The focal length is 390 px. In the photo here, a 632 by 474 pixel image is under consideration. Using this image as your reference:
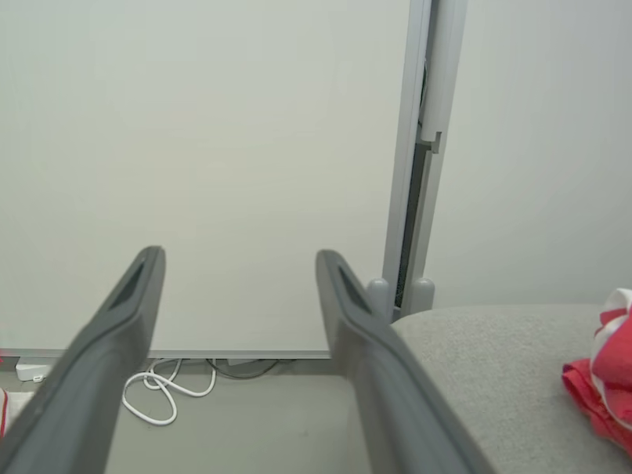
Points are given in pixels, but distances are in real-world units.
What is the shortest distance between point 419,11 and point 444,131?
0.584 ft

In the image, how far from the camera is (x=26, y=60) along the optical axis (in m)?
0.516

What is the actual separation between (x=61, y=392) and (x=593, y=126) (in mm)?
792

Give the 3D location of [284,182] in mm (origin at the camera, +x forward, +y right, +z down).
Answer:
(645, -54, -90)

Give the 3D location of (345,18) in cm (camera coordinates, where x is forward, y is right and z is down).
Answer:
(56.4, 4.1, -31.4)

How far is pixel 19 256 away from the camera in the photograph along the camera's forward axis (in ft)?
2.071

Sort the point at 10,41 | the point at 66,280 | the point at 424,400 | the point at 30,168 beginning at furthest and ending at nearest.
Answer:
the point at 66,280, the point at 30,168, the point at 10,41, the point at 424,400

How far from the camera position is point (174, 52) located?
547mm

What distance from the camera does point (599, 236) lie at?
0.745 meters

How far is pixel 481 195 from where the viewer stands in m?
0.695

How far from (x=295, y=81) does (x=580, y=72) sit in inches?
16.61

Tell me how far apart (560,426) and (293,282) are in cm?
48.0

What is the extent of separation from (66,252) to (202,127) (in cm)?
35.0

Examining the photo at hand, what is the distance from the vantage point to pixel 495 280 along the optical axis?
76.2 cm

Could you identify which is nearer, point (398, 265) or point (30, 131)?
point (30, 131)

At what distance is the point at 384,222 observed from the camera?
0.695 metres

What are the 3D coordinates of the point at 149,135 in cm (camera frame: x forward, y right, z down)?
(58.5, -26.9, -16.6)

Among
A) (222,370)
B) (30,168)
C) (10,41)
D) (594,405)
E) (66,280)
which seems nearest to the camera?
(594,405)

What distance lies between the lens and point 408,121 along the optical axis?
63.5 centimetres

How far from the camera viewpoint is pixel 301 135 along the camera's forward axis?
61.9 centimetres

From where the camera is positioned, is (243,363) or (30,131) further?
(243,363)

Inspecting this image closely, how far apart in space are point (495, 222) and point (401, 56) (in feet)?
1.067

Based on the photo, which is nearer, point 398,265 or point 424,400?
point 424,400
